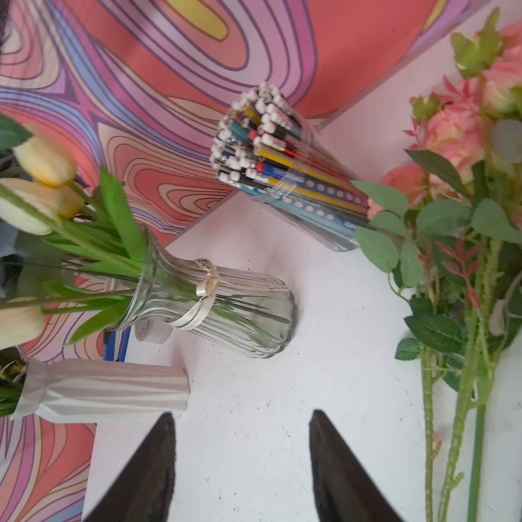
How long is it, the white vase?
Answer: 23.6 cm
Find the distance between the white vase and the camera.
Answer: 40.1 cm
